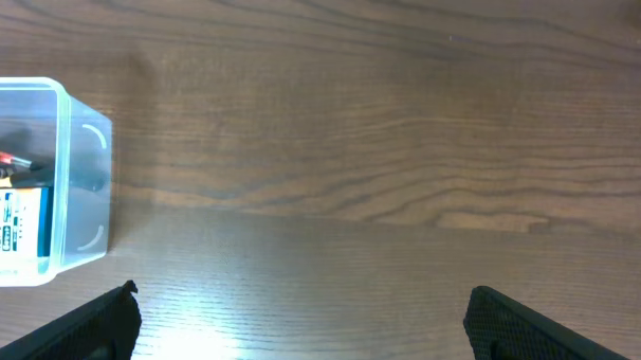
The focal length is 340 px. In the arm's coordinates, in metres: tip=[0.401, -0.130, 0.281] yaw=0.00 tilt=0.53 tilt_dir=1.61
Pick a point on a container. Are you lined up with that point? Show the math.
Container: pixel (42, 125)
Spot straight below the gripper: (306, 245)
Gap right in the image ≈ -0.308 m
Gap up in the image ≈ 0.134 m
Image right, in the arm's axes = (cos(yaw), sin(yaw)) = (cos(0.00), sin(0.00)) = (1.000, 0.000)
Image up, in the arm's axes = (-sin(yaw), cos(yaw)) = (0.000, 1.000)
Move = gap right × image right + gap up × image up = -0.308 × (1.000, 0.000) + 0.134 × (0.000, 1.000) = (-0.308, 0.134) m
New position = tip + move = (0.401, -0.130) + (-0.308, 0.134) = (0.093, 0.004) m
Length of the move = √((-0.308)² + 0.134²) = 0.336 m
Lined up (within 0.02 m)? 0.336 ≥ 0.02, so no
